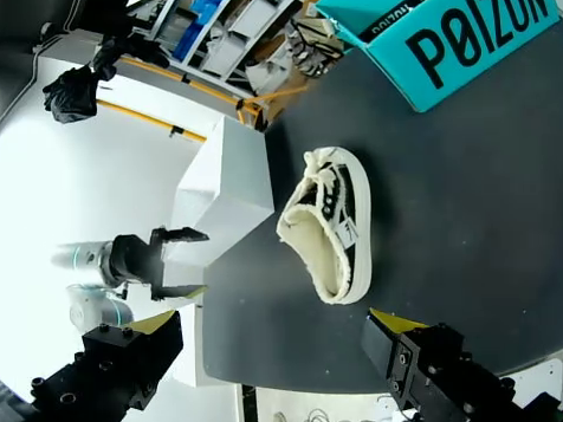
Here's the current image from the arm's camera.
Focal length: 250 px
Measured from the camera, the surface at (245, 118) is 2323 millimeters away.
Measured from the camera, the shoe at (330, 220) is 319 millimeters away.
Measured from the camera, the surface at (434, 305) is 248 millimeters away.
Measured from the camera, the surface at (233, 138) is 623 millimeters away.
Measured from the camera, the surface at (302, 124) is 591 millimeters away.
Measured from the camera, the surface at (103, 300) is 386 millimeters away.
